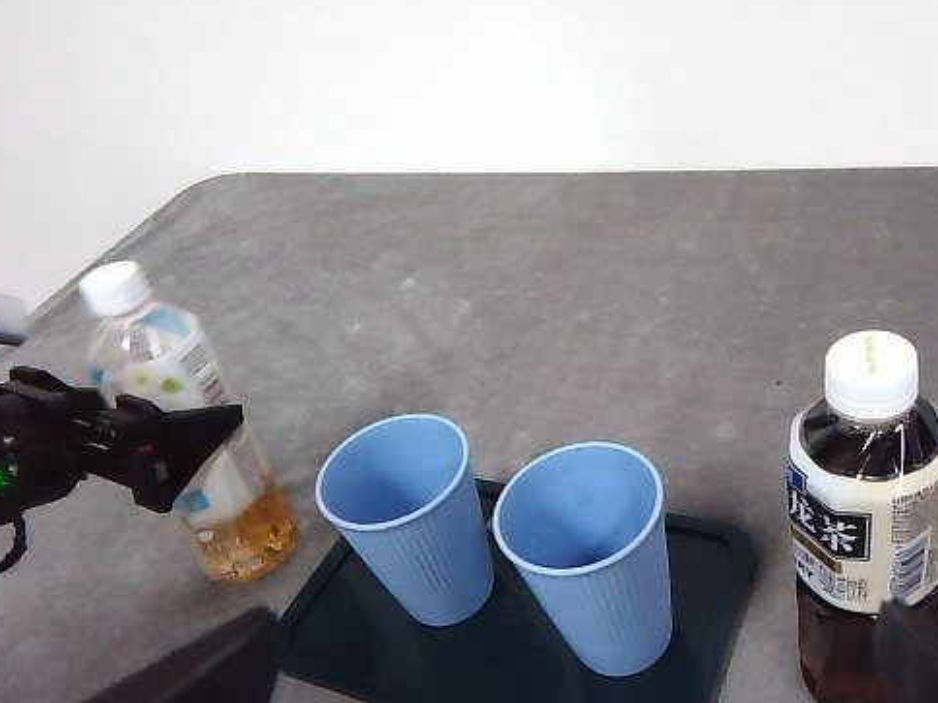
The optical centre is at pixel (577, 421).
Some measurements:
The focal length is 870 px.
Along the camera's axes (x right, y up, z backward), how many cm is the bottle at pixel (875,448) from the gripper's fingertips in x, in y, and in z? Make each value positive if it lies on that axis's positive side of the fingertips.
(10.3, 2.0, -18.3)

